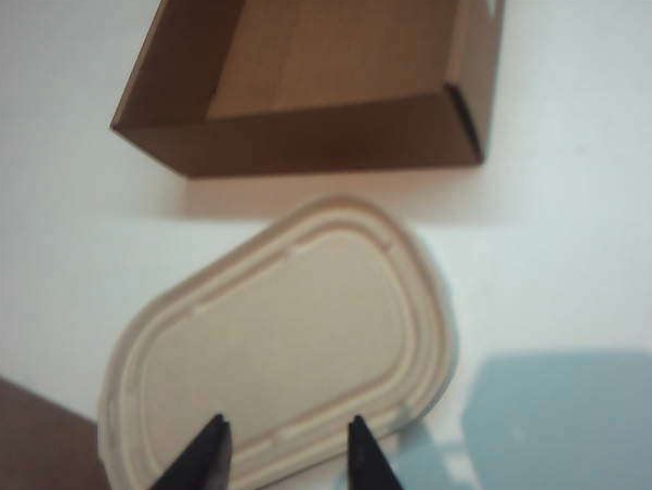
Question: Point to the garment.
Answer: no garment in view

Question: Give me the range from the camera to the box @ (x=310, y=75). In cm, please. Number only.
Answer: 32.1

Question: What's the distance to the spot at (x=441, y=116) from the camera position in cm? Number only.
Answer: 20.9

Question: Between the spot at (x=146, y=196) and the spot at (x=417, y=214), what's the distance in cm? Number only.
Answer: 20.9

